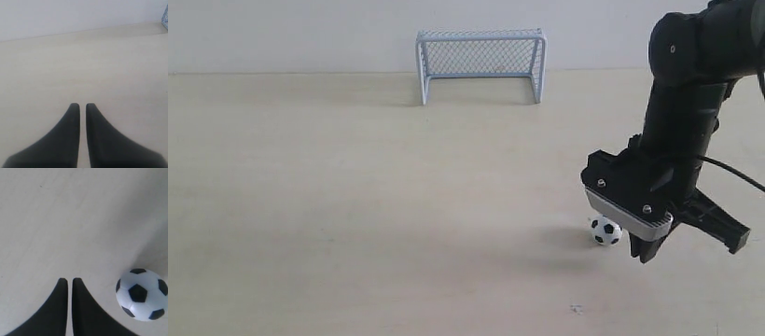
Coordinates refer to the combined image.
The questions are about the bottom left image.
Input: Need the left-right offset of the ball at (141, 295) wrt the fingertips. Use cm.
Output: right 4.5
